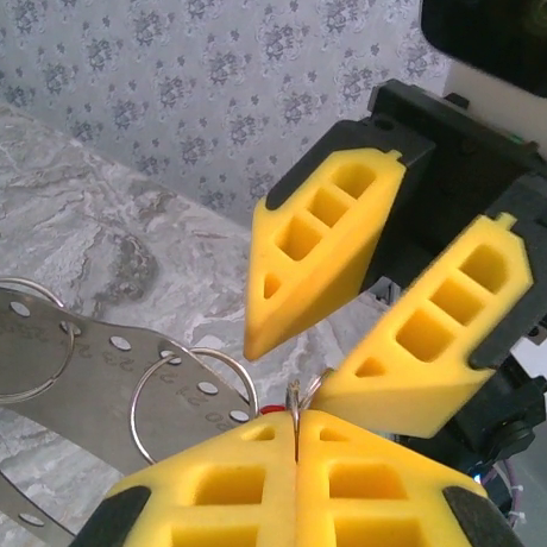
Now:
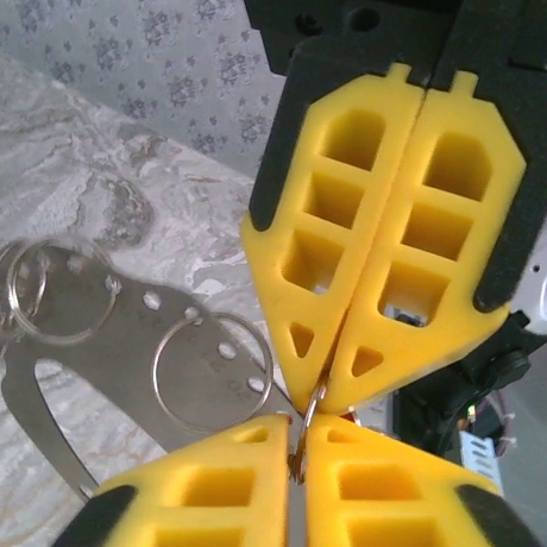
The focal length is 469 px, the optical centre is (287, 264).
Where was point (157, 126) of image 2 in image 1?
[168, 183]
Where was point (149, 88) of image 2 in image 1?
[162, 146]
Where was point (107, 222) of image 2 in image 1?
[111, 277]
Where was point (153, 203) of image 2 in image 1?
[158, 259]
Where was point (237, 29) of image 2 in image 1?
[247, 93]
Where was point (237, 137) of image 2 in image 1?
[245, 194]
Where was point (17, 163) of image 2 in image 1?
[29, 217]
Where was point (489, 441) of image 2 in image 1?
hidden
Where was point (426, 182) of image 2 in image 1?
moved
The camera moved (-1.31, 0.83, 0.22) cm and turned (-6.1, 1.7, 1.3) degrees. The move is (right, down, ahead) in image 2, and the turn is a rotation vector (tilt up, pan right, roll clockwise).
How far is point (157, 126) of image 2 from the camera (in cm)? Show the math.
In image 1: (168, 183)
Lens distortion: small
With the camera's turn undone = (168, 183) rotated by (6.1, -1.7, -1.3) degrees = (148, 133)
Parallax in x = 148 − 157 = -9 px, too small to triangulate
Estimated depth ≈ 71.5 cm
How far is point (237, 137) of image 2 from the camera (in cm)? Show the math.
In image 1: (245, 194)
Lens distortion: small
With the camera's turn undone = (245, 194) rotated by (6.1, -1.7, -1.3) degrees = (228, 143)
Parallax in x = 228 − 237 = -9 px, too small to triangulate
Estimated depth ≈ 70.3 cm
